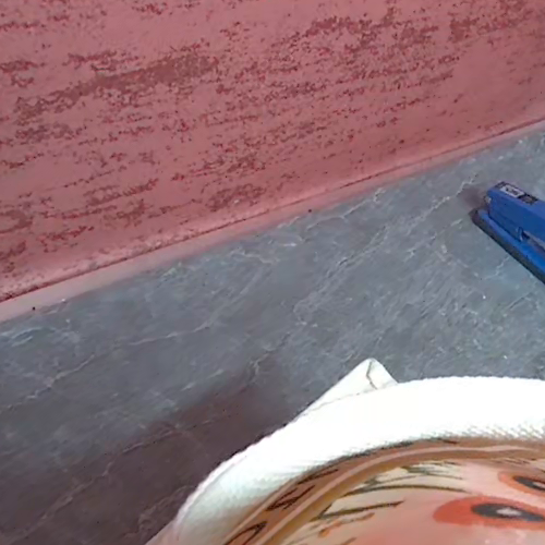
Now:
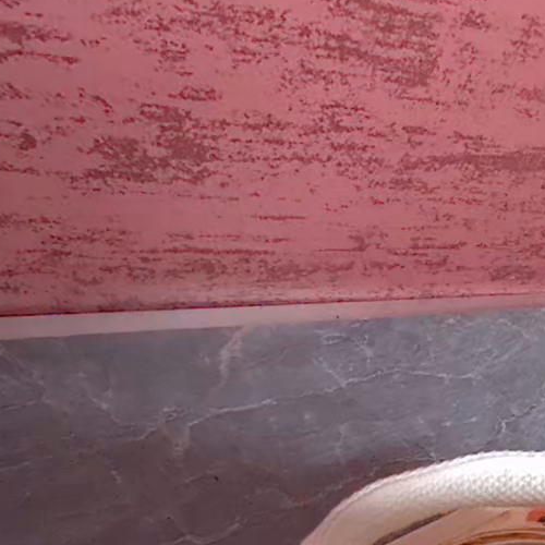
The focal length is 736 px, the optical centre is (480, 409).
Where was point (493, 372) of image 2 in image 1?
[233, 312]
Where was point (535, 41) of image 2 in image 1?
out of view
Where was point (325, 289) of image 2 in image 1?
[4, 282]
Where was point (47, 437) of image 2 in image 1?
out of view
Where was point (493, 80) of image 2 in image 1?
out of view
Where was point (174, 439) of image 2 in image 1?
out of view
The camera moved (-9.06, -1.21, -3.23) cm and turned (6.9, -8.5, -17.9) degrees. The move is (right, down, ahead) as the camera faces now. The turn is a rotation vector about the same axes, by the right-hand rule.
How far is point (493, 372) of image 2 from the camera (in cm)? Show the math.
Same point in image 1: (233, 312)
Lens distortion: small, but non-square pixels can throw off triangulation
Depth ≈ 58.9 cm
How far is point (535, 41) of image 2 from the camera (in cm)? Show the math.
Same point in image 1: out of view, so can't triangulate
Depth ≈ 46.5 cm
